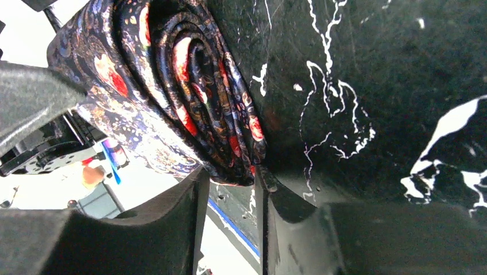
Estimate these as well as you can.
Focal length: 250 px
From the wrist camera, does the patterned fabric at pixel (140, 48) show up left or right of the gripper?
[A] right [B] left
B
From this vantage point, how far off is the patterned fabric?
[A] 61 mm [B] 94 mm
B
